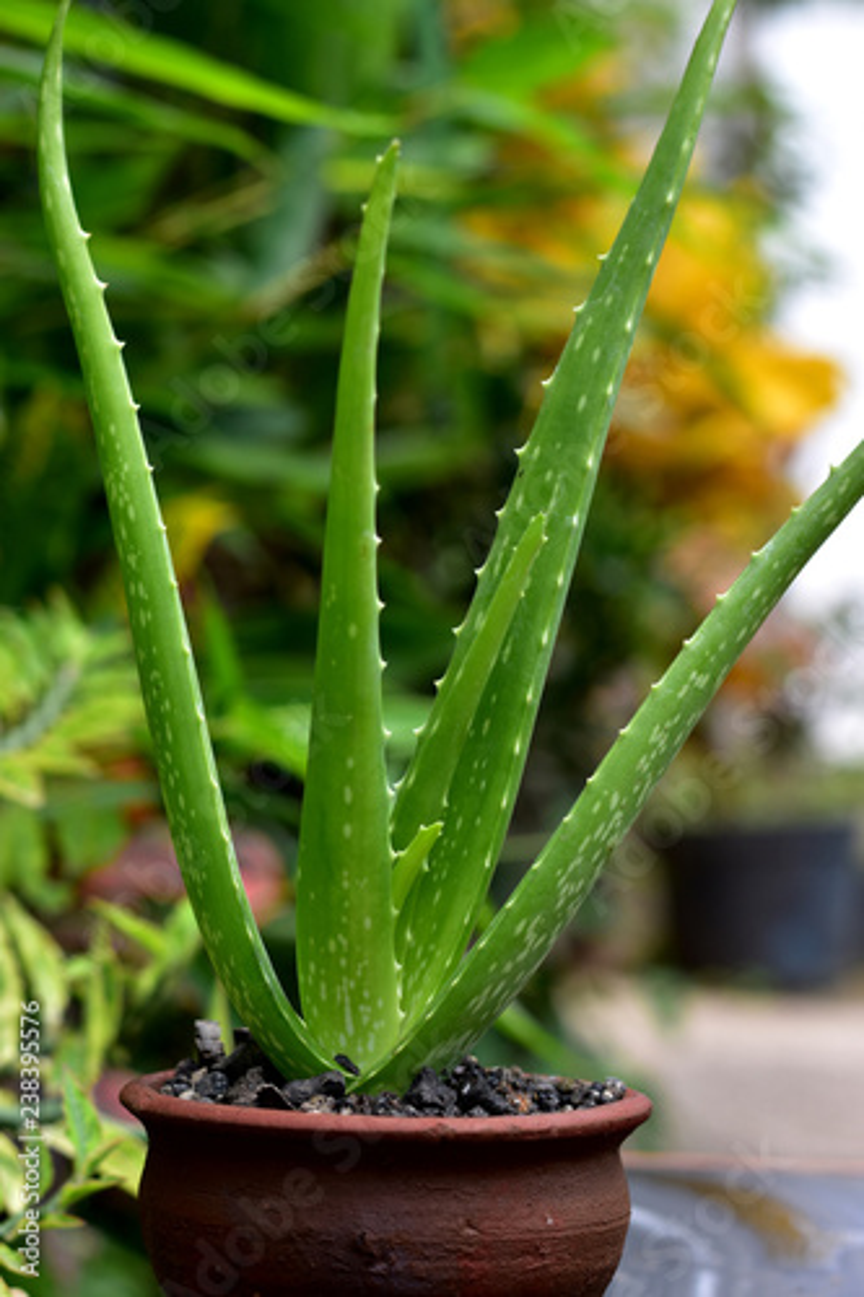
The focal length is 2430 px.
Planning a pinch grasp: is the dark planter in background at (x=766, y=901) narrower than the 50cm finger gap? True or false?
True
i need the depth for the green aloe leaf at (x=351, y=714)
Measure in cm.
68.2
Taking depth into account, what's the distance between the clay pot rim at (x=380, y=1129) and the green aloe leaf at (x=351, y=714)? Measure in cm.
11.7
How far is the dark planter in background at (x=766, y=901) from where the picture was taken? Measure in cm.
394.2
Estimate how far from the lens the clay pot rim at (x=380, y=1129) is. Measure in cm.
63.9
